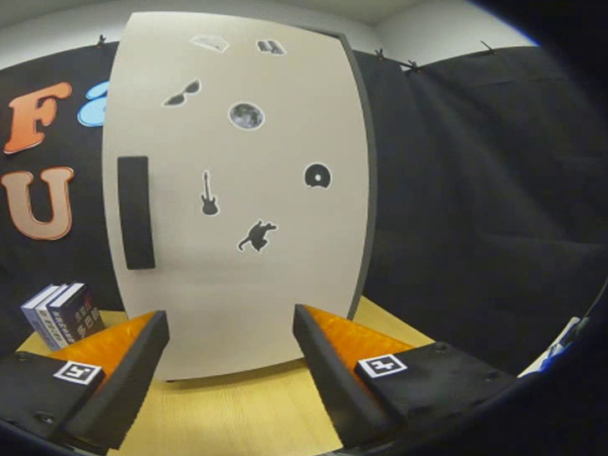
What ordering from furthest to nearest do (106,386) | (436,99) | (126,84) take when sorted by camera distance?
1. (436,99)
2. (126,84)
3. (106,386)

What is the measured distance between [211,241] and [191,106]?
17.8cm

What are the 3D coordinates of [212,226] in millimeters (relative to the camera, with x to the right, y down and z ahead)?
(-103, -2, 296)

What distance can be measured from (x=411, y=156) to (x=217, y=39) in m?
0.922

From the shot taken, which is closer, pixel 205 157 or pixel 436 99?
pixel 205 157

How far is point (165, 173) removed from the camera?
0.254 metres

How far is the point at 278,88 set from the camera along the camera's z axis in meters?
0.302

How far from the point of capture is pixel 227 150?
0.937ft

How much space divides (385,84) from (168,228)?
103.6 cm

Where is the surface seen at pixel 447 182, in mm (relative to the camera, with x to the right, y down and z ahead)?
(589, -192, 975)

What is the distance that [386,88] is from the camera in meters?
0.921

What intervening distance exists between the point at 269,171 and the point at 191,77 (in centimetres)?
15.9

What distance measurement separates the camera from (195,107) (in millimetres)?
255

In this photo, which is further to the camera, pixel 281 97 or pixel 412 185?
pixel 412 185

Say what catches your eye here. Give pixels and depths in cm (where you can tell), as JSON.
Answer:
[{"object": "cabinet door", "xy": [242, 193], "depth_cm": 30.6}, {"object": "counter", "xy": [221, 419]}]

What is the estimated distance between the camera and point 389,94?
36.56 inches

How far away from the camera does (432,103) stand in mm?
953

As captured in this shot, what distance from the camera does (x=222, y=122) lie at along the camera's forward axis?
0.904 feet
